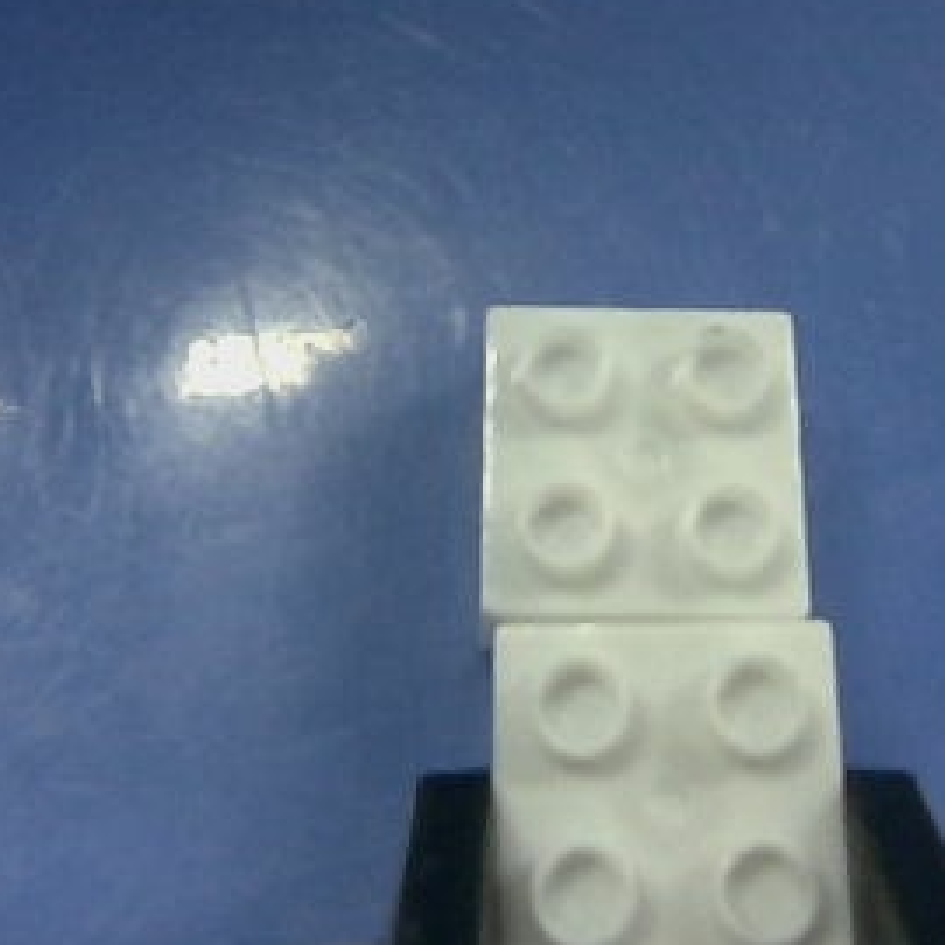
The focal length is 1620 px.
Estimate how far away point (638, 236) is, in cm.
19.3
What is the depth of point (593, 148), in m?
0.197
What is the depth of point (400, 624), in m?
0.173
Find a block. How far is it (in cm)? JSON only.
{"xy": [666, 757], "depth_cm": 14.6}
